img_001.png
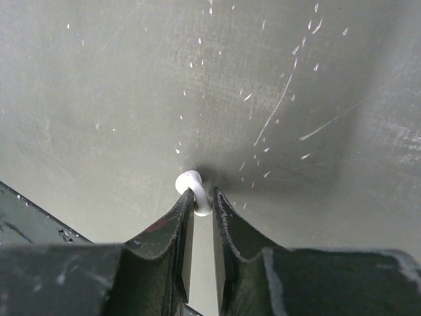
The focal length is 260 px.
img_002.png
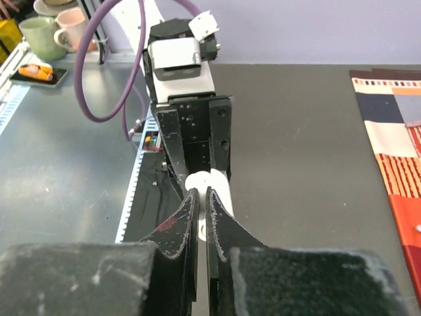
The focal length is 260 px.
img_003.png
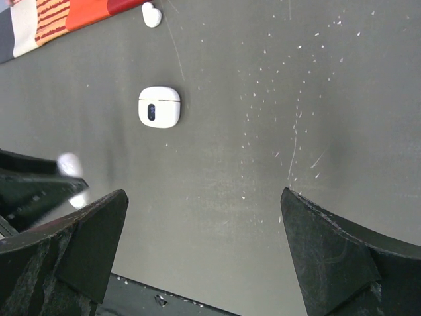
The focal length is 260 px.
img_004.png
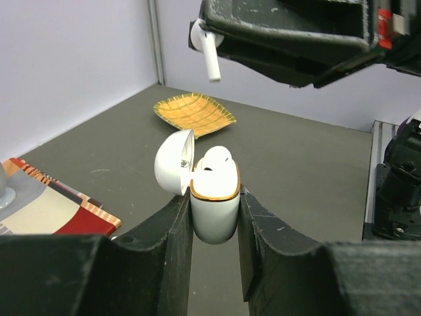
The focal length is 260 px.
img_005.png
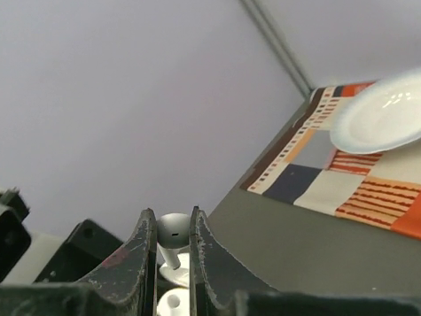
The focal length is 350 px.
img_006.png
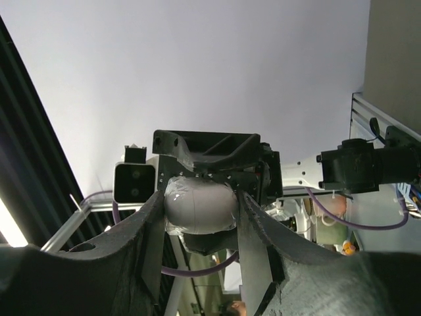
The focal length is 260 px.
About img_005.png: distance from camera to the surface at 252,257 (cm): 58.9
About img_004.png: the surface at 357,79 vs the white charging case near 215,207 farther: surface at 357,79
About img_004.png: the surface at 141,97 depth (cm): 83.1
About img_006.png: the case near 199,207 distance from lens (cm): 13.3
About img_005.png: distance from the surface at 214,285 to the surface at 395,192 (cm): 50.2
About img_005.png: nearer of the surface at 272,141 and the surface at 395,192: surface at 395,192
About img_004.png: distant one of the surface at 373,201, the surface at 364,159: surface at 364,159
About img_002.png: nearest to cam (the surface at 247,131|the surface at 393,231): surface at 393,231
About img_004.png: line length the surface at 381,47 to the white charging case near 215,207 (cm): 11.0
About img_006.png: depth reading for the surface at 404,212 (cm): 46.7
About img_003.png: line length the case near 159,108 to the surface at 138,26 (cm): 11.6
